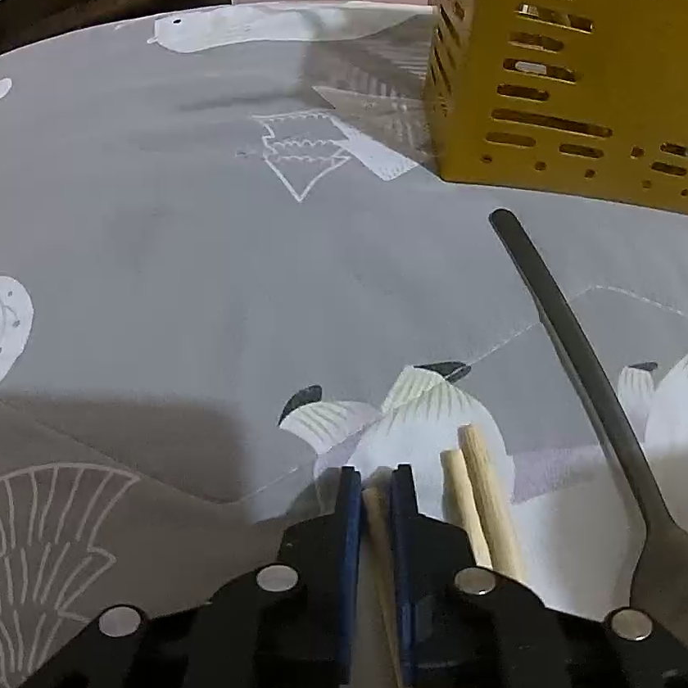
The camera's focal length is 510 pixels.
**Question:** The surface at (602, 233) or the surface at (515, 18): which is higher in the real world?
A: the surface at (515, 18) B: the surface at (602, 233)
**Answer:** A

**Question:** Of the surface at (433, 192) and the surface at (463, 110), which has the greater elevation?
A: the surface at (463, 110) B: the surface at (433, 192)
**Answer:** A

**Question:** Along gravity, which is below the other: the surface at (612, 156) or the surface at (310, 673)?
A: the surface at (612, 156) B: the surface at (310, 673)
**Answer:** A

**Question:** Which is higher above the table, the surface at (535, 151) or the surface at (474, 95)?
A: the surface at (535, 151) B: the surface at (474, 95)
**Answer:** B

